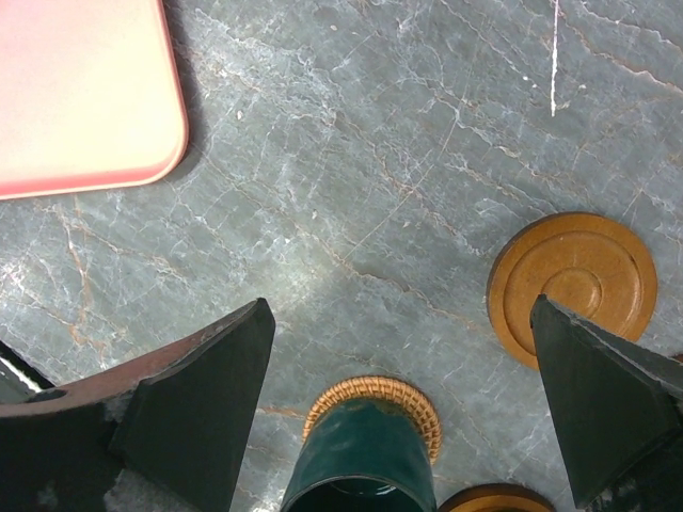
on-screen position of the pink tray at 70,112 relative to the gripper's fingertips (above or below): Above.
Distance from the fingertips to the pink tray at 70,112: 10 in.
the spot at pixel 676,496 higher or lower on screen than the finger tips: Lower.
